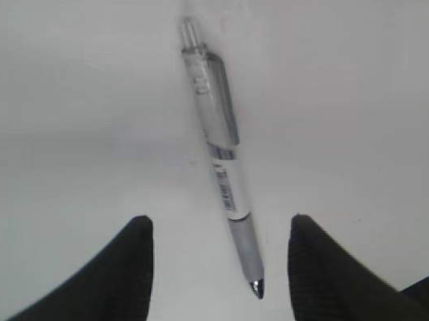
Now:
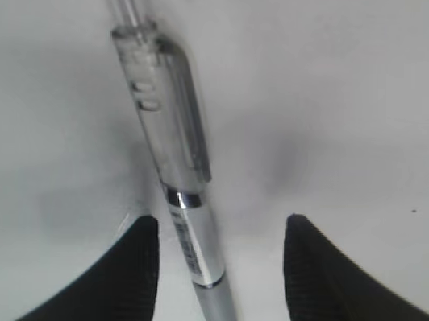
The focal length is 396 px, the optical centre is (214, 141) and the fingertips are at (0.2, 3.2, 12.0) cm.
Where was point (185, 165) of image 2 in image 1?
[223, 131]
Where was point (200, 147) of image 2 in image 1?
[232, 120]
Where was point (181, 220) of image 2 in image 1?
[221, 169]
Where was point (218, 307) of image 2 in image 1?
[247, 238]
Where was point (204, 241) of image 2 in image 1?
[237, 185]
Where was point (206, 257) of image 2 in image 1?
[238, 198]
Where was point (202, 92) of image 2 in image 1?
[233, 88]
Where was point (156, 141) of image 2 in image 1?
[206, 115]
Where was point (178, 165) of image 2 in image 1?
[219, 131]
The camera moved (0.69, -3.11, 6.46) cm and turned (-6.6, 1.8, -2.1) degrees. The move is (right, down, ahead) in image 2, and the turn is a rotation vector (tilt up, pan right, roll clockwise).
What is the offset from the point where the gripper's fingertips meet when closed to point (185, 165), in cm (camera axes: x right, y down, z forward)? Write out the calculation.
Same point in image 1: (223, 131)
Lens distortion: small
With the camera's turn undone = (223, 131) rotated by (6.6, -1.8, 2.1) degrees = (212, 85)
Parallax in y = 85 - 165 = -80 px
Pixels from centre = 85 - 141 = -56 px
Depth = (focal length * move down - pixels from centre * move ahead) / parallax = (396 * (-3.11) - (-56) * 6.46) / (-80) = (-1231.56 - (-361.76)) / (-80) = -869.8 / (-80) = 10.9 cm
Right of the camera = (x - centre x) * depth / focal length = (185 - 214) * 10.9 / 396 = -0.8 cm
Down from the camera = (y - centre y) * depth / focal length = (165 - 141) * 10.9 / 396 = 0.7 cm
From the fingertips = (right, down, depth) - fingertips = (-0.8, 0.7, 10.9) - (0.2, 3.2, 12.0) = (-1.0, -2.5, -1.1) cm
If I closed now, would that point be between the fingertips? no
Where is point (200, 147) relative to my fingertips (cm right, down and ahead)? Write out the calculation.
Same point in image 1: (232, 120)
Lens distortion: small
With the camera's turn undone = (232, 120) rotated by (6.6, -1.8, 2.1) degrees = (221, 74)
Parallax in y = 74 - 147 = -73 px
Pixels from centre = 74 - 141 = -67 px
Depth = (focal length * move down - pixels from centre * move ahead) / parallax = (396 * (-3.11) - (-67) * 6.46) / (-73) = (-1231.56 - (-432.82)) / (-73) = -798.74 / (-73) = 10.9 cm
Right of the camera = (x - centre x) * depth / focal length = (200 - 214) * 10.9 / 396 = -0.4 cm
Down from the camera = (y - centre y) * depth / focal length = (147 - 141) * 10.9 / 396 = 0.2 cm
From the fingertips = (right, down, depth) - fingertips = (-0.4, 0.2, 10.9) - (0.2, 3.2, 12.0) = (-0.6, -3.0, -1.1) cm
If I closed now, would that point be between the fingertips? no
